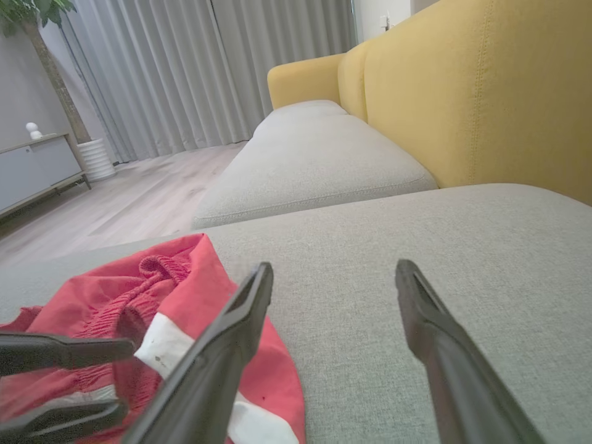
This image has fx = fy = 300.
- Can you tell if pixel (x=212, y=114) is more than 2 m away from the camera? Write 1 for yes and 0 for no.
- 1
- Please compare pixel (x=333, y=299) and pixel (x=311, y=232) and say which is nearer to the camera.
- It's pixel (x=333, y=299).
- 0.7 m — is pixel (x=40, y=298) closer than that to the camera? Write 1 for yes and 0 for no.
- 1
